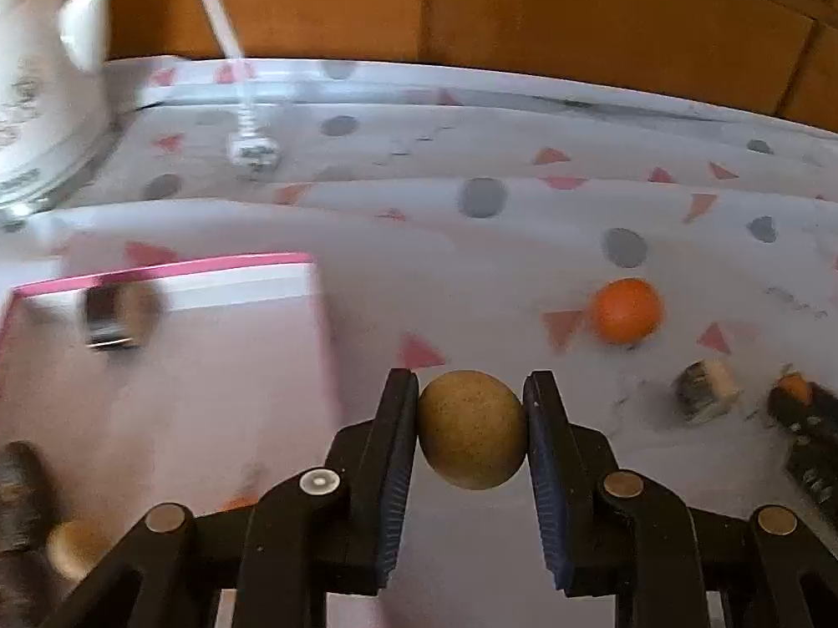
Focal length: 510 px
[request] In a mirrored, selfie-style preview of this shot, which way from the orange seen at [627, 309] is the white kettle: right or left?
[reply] right
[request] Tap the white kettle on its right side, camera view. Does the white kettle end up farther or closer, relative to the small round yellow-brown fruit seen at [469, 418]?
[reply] farther
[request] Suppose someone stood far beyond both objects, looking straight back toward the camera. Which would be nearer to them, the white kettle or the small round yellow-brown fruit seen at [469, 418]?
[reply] the white kettle
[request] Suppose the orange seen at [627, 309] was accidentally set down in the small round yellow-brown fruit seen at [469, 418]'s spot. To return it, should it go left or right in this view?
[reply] right
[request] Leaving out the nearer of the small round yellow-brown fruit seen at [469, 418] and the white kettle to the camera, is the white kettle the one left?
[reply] yes
